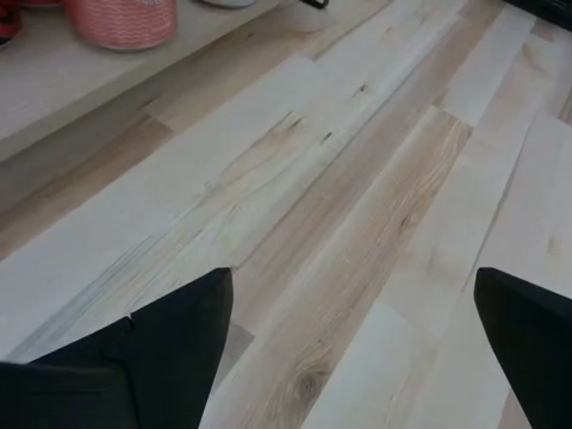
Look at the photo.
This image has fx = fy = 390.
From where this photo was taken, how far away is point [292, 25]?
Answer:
37.9 cm.
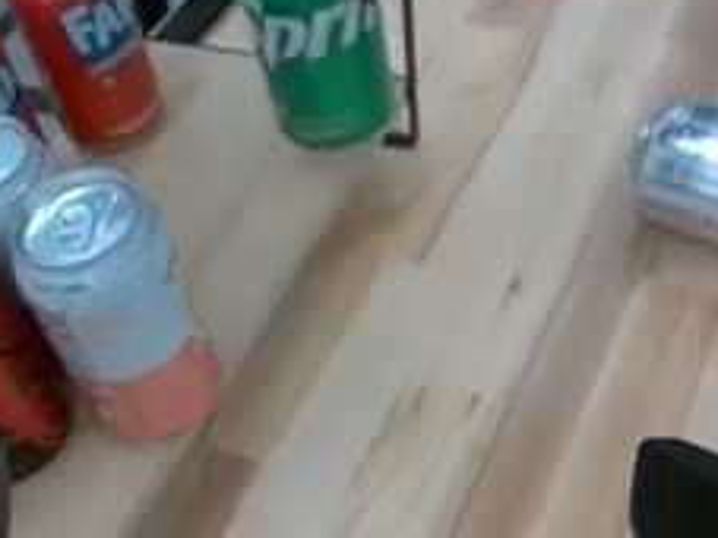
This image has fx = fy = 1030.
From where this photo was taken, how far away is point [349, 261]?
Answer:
59.4 cm.
